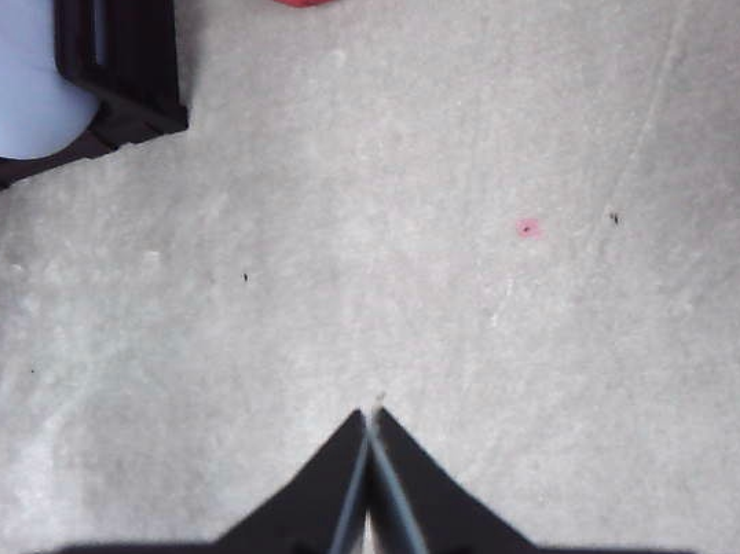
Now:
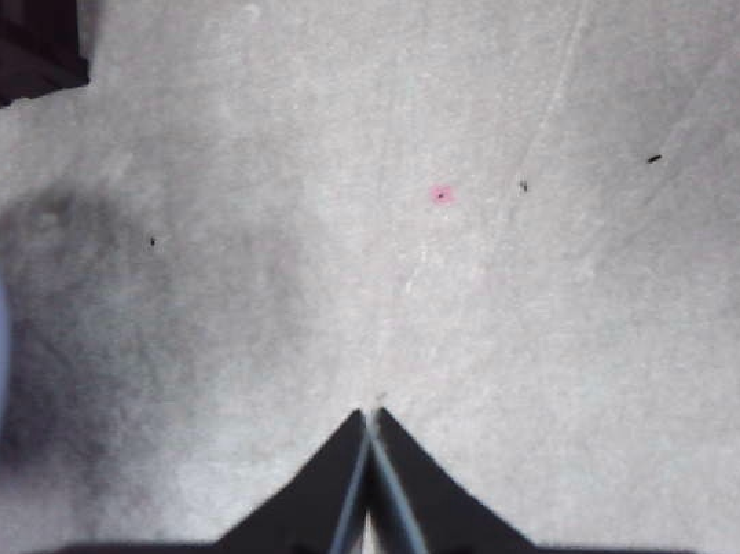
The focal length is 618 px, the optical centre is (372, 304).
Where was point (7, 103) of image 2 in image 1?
[115, 149]
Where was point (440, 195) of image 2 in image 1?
[527, 229]
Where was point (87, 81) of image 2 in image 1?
[186, 127]
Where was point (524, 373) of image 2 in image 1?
[618, 410]
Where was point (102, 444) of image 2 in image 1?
[199, 470]
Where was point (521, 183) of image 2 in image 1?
[612, 215]
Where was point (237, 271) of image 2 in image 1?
[325, 305]
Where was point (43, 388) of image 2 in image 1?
[145, 415]
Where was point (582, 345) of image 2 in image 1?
[681, 382]
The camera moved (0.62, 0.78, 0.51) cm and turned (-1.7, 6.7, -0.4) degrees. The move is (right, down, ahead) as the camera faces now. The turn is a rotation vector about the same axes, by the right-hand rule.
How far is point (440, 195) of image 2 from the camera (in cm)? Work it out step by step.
Same point in image 1: (527, 229)
Lens distortion: small
Corrected for the turn = (527, 229) rotated by (1.7, -6.7, 0.4) degrees = (453, 213)
Shift in y = 213 - 195 = 18 px
Pixels from centre = 213 - 304 = -91 px
Depth = (focal length × move down - pixels from centre × move ahead) / shift = (618 × 0.78 - (-91) × 0.51) / 18 = (482.04 - (-46.41)) / 18 = 528.45 / 18 = 29.4 cm
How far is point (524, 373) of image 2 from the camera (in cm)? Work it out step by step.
Same point in image 1: (618, 410)
Lens distortion: small
Corrected for the turn = (618, 410) rotated by (1.7, -6.7, 0.4) degrees = (536, 389)
Shift in y = 389 - 373 = 16 px
Pixels from centre = 389 - 304 = 85 px
Depth = (focal length × move down - pixels from centre × move ahead) / shift = (618 × 0.78 - 85 × 0.51) / 16 = (482.04 - 43.35) / 16 = 438.69 / 16 = 27.4 cm
